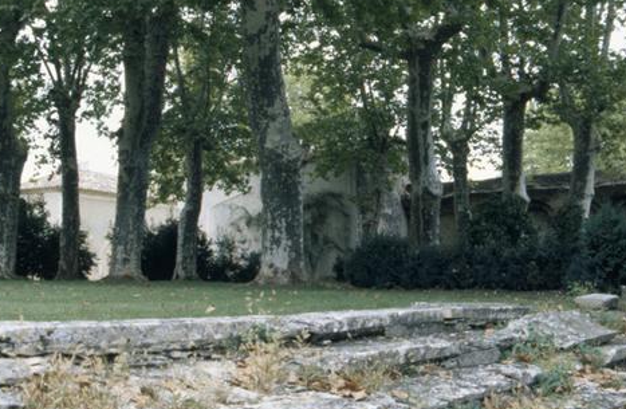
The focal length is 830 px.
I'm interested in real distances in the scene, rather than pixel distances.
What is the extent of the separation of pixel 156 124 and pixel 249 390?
14700mm

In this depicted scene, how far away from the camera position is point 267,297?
11.1 metres

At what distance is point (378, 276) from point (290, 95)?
24942 mm

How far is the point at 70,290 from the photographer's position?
1233 centimetres

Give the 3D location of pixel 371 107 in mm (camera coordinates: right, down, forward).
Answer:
(1905, -3129, 27126)

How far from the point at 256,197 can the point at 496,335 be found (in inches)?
1104

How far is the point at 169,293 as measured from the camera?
40.8ft

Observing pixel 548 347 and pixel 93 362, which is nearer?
pixel 93 362

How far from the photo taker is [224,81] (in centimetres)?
2452

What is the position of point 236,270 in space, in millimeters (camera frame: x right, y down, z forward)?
(-2374, 2038, 25829)

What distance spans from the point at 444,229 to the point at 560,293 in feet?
57.8

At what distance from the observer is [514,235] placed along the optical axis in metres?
18.9

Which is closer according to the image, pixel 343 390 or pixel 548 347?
pixel 343 390

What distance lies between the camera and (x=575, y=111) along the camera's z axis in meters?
21.6

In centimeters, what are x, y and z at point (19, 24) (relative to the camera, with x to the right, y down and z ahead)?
(-576, -353, 1616)

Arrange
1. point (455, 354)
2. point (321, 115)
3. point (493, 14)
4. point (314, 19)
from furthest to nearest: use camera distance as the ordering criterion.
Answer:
point (321, 115)
point (314, 19)
point (493, 14)
point (455, 354)

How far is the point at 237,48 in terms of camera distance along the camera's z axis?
22087mm

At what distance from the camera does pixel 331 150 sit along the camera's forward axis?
92.5 ft

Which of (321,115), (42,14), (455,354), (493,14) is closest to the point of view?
(455,354)

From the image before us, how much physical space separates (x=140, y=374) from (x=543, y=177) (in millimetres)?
28669

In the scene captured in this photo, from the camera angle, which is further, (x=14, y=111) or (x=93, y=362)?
(x=14, y=111)

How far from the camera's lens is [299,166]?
1590 cm

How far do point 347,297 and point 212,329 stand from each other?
737 centimetres
